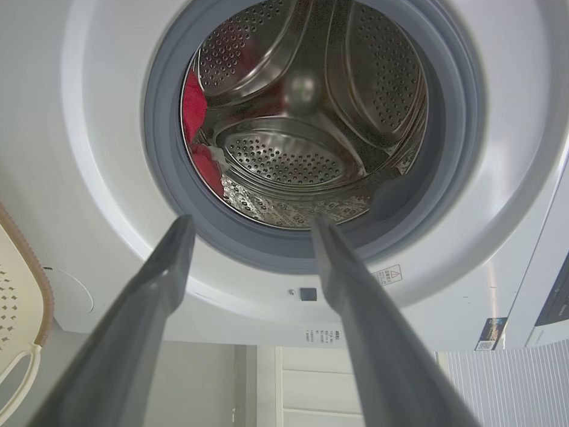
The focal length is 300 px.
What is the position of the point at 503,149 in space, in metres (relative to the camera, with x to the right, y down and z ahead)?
(0.208, -0.062, 0.296)

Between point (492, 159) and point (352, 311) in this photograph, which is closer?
point (352, 311)

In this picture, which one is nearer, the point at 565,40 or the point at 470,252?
the point at 565,40

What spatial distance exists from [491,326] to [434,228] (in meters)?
0.161

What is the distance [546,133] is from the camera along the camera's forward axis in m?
0.280

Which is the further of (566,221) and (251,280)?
(251,280)

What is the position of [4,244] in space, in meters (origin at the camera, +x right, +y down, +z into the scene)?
(-0.338, 0.038, 0.327)

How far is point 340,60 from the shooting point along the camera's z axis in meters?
0.652

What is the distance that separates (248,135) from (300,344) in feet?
1.750

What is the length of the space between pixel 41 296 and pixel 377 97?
2.328ft

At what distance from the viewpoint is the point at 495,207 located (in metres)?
0.326

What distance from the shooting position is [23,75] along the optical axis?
0.918 feet

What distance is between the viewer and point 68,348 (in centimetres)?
53.1

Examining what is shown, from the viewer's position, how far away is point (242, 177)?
0.820 m

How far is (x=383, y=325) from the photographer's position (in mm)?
70

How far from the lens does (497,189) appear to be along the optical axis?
1.037 ft

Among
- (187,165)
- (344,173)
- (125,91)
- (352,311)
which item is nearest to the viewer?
(352,311)

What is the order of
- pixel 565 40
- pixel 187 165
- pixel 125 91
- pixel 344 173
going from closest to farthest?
pixel 565 40 < pixel 125 91 < pixel 187 165 < pixel 344 173

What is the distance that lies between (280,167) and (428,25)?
1.908 ft

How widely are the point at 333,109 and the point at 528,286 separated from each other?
51.2 centimetres

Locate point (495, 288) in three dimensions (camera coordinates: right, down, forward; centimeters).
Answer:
(24.1, 8.6, 36.1)

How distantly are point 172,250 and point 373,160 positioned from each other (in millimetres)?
729

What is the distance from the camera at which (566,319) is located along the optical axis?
0.393m
